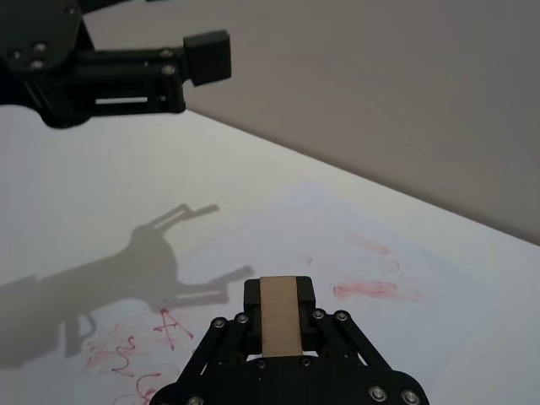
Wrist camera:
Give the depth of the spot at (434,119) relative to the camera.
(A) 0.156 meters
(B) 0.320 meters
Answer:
(B) 0.320 meters
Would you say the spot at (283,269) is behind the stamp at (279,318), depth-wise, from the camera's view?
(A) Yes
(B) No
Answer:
(A) Yes
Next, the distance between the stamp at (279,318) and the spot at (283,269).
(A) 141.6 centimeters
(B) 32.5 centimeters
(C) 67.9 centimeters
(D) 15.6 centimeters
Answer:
(D) 15.6 centimeters
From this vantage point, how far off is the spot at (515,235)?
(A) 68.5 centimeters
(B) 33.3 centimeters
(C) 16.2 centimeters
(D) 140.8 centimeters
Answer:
(B) 33.3 centimeters
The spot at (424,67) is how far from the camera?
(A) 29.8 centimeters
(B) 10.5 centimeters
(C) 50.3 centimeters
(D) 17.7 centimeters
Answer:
(A) 29.8 centimeters
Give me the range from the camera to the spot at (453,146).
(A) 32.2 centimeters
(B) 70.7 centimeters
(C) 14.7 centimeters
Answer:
(A) 32.2 centimeters
